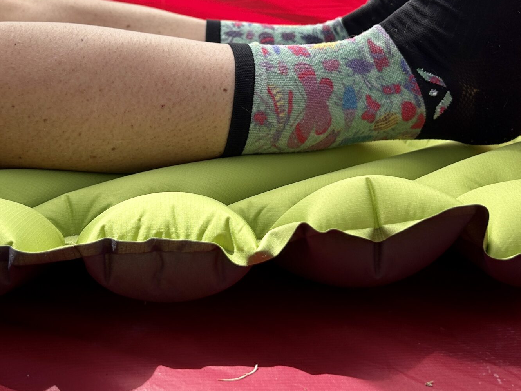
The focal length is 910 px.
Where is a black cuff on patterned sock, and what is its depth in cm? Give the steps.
Pixel: (241, 99)
Edge pixels: (236, 155), (244, 44)
Size in pixels = √((244 − 236)² + (155 − 44)²) = 111 px
True size ≈ 7.9 cm
Distance from the camera = focal length × true size ÷ size in pixels = 910 × 7.9 ÷ 111 = 64.8 cm
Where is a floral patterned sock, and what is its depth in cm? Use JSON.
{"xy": [432, 31], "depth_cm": 68.9}
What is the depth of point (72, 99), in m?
0.615
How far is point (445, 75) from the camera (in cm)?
68.3
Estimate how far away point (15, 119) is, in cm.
61.8
